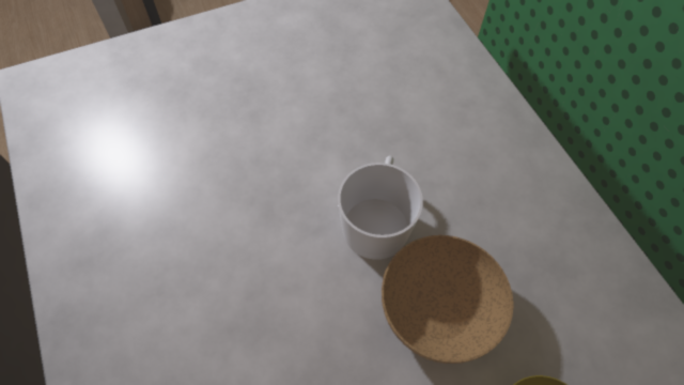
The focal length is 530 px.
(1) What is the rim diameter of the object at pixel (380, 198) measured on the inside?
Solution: About 3.6 inches
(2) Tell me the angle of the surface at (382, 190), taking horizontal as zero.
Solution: About 85°
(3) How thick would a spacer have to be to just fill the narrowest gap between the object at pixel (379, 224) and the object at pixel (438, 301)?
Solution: About 0.3 inches
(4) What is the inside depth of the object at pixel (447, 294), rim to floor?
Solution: About 1.8 inches
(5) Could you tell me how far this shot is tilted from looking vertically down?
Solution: About 30°
